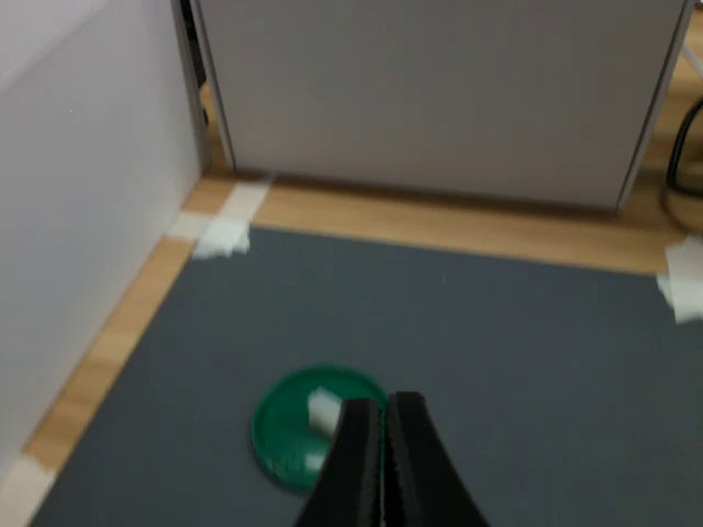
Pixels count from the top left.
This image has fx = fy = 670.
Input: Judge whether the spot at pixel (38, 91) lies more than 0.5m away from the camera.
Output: no
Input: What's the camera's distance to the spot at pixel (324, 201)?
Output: About 59.1cm from the camera.
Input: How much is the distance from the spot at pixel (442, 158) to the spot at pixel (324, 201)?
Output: I'd say 10.9cm.
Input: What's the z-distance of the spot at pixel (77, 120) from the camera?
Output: I'd say 42.6cm.
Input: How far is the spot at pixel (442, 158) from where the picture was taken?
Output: Close to 56.6cm.
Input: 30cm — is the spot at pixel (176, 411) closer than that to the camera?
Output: no
